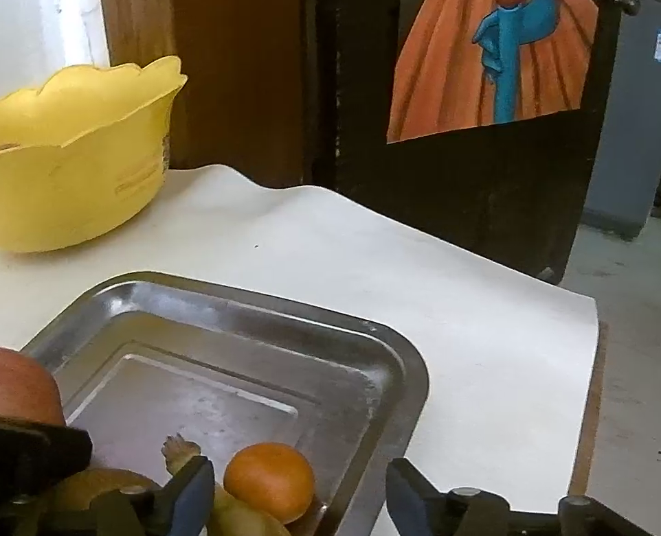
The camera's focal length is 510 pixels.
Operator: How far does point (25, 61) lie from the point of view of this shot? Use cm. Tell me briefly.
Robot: In this image, the depth of point (25, 61) is roughly 39.7 cm.
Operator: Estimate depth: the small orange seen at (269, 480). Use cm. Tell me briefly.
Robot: From the viewpoint of this photo, the small orange seen at (269, 480) is 16.3 cm away.
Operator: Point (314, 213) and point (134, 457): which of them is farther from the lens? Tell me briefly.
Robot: Comparing how far point (314, 213) and point (134, 457) are from the camera, the farther is point (314, 213).
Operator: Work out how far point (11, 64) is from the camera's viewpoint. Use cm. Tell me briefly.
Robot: Looking through the camera, point (11, 64) is about 38.4 cm away.
